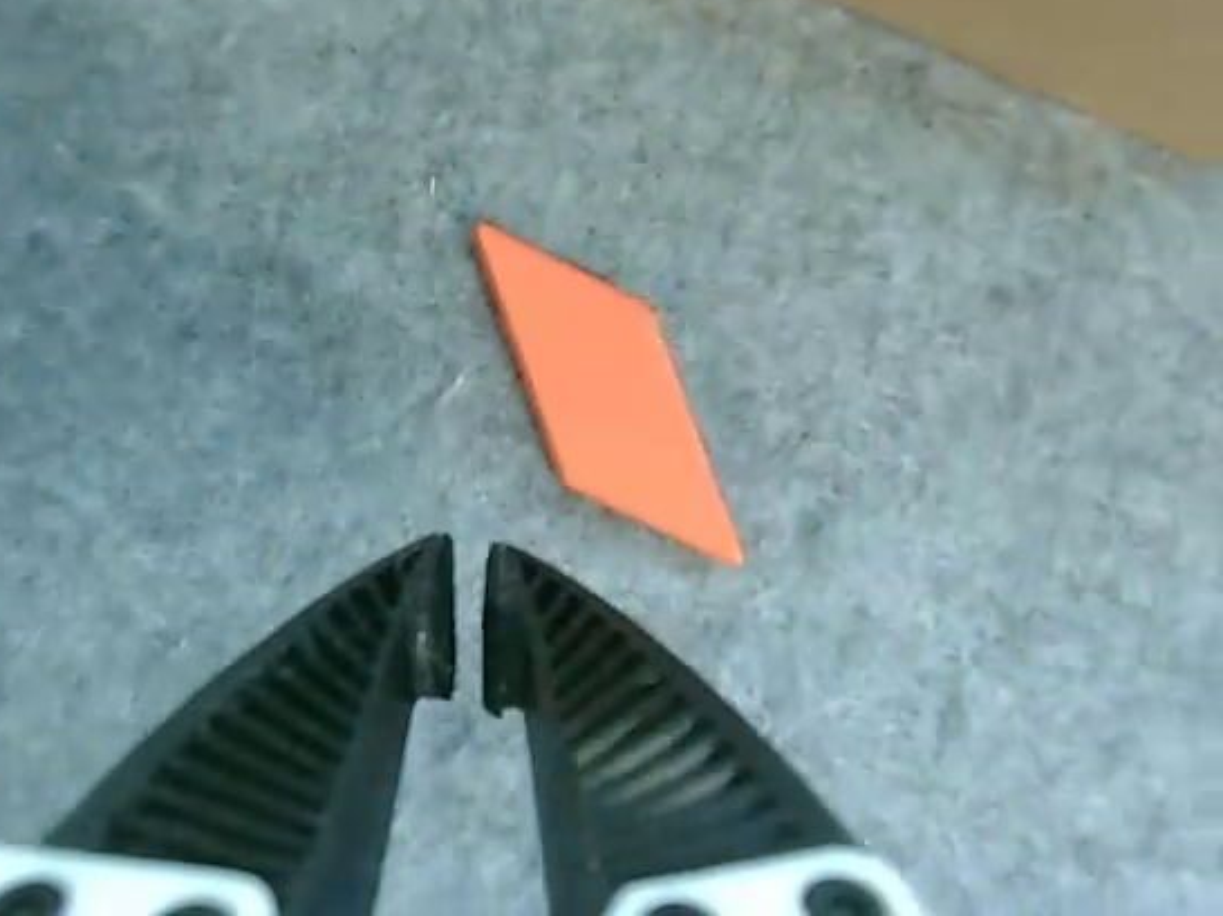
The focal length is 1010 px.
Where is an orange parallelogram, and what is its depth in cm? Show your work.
Location: (608, 390)
Edge pixels: (536, 420), (674, 369)
Size in the image = √((674 - 536)² + (420 - 369)²) = 147 px
Physical size ≈ 2.7 cm
Distance from the camera = focal length · physical size / size in the image = 1010 · 2.7 / 147 = 18.6 cm
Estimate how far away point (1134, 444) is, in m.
0.200
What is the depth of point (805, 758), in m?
0.181
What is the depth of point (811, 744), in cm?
18.1
